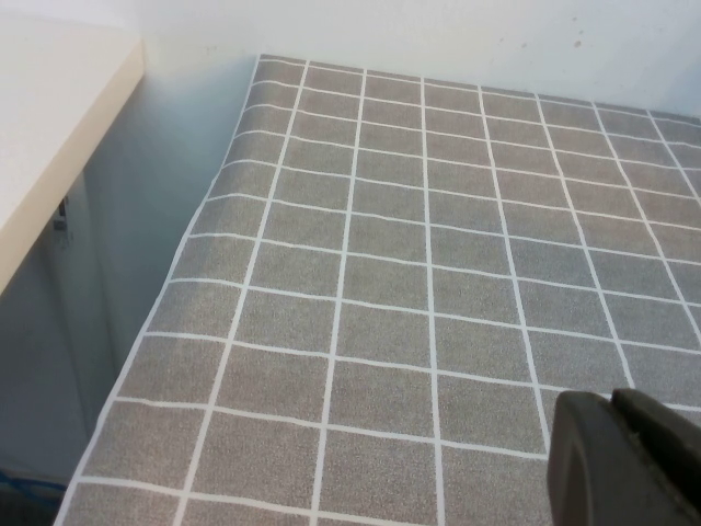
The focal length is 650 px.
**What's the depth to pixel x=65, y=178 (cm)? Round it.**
48 cm

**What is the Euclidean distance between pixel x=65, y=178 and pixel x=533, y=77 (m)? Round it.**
0.42 m

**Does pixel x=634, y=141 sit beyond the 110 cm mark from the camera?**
no

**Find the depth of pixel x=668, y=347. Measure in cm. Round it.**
39 cm

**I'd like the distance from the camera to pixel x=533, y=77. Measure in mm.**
622 mm

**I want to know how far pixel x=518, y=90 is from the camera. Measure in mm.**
630 mm

